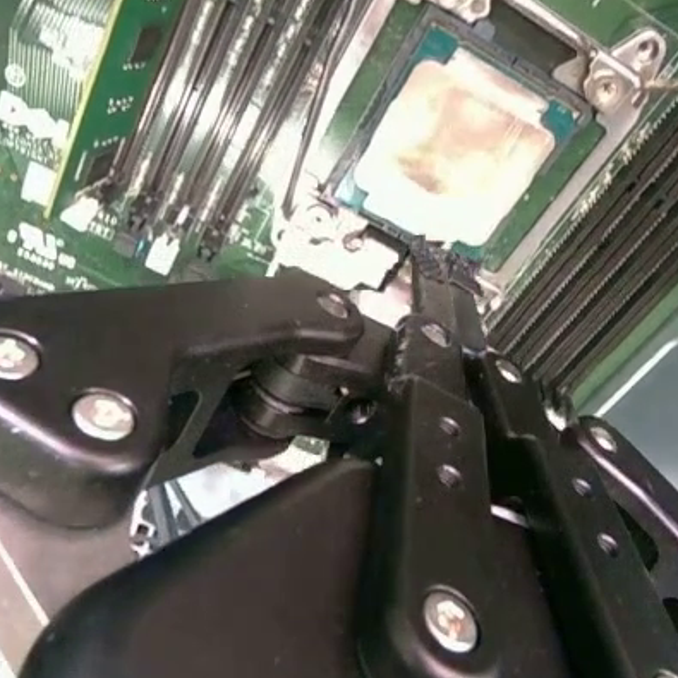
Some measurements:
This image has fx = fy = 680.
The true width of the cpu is 0.04 m.
